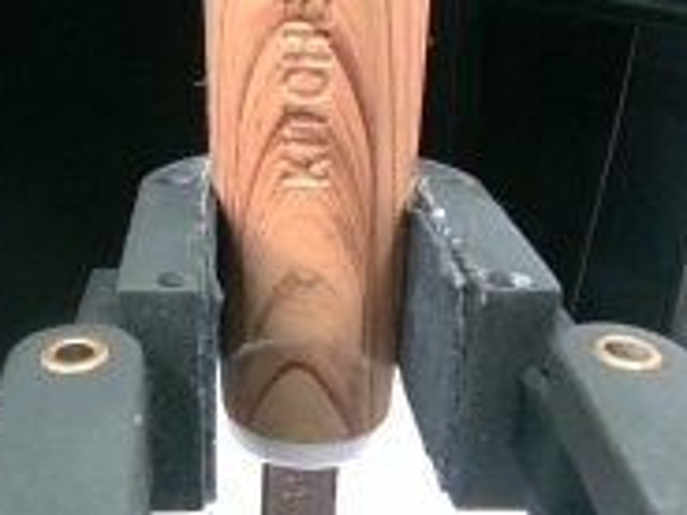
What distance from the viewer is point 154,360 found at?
0.076 meters

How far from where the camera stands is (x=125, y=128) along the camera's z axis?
50.85 inches

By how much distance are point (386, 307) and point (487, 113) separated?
61.30 inches

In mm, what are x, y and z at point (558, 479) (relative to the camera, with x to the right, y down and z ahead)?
(19, 19, 75)

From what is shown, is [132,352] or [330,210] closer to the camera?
[132,352]

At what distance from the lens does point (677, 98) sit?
1.446 m

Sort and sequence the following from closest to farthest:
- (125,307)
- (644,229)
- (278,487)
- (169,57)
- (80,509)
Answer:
(80,509) < (125,307) < (278,487) < (169,57) < (644,229)

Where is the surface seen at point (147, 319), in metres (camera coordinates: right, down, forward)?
(-0.018, 0.006, 0.075)

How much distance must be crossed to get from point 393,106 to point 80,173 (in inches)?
49.60

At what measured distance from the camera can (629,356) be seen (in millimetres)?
77

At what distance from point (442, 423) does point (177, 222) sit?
0.035 metres

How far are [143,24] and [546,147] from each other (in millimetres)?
781

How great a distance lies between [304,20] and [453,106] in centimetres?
150.1

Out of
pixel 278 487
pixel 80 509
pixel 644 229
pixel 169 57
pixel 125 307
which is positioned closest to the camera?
pixel 80 509

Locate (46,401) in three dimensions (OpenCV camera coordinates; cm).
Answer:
(-2.4, 1.2, 6.4)

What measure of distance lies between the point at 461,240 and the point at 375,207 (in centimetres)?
1.1

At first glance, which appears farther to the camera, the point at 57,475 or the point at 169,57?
the point at 169,57

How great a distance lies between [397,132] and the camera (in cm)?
9.1

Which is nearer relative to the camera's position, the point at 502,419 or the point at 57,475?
the point at 57,475

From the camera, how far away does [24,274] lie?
4.141 feet

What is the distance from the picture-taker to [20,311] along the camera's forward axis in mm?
1282

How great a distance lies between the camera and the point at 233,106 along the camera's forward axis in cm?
8.9

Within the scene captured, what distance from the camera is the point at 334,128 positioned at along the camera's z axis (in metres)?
0.088
